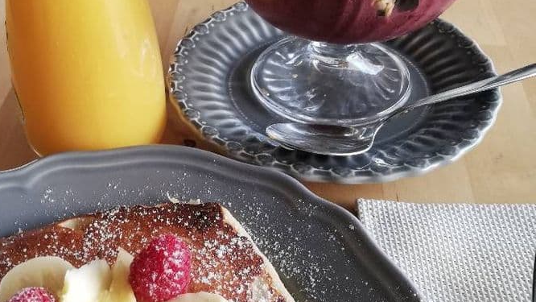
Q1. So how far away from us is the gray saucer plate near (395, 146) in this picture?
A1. Around 44.1 centimeters.

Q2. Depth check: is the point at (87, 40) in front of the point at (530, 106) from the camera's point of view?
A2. Yep.

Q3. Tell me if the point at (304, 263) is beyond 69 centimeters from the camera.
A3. Nope.

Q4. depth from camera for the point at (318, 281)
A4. Around 37.1 centimeters.

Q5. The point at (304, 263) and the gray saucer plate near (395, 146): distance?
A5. Around 8.9 centimeters.

